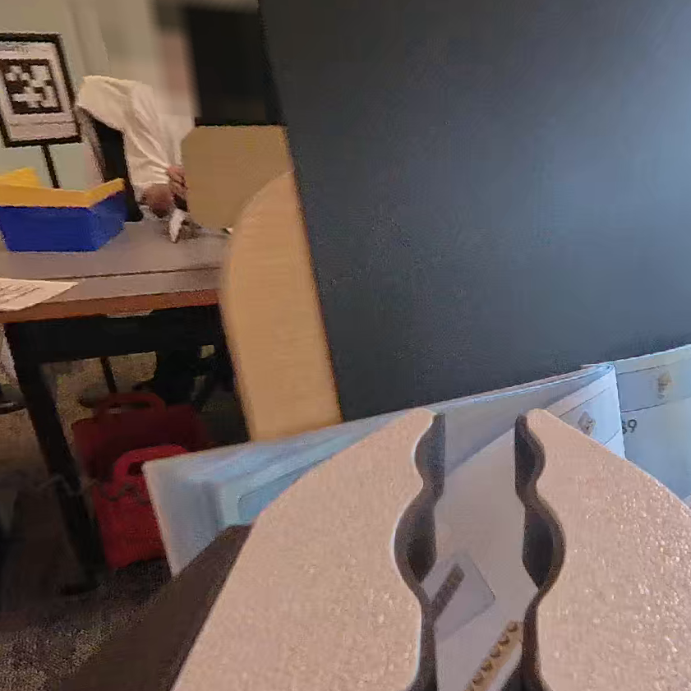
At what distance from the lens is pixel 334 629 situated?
0.075 m

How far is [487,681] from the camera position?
0.793 feet

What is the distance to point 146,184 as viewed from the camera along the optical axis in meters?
2.170

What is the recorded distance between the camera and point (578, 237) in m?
0.290

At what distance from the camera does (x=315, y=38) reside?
0.254 metres

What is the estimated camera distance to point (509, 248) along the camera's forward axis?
0.908 ft

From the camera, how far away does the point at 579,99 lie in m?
0.293
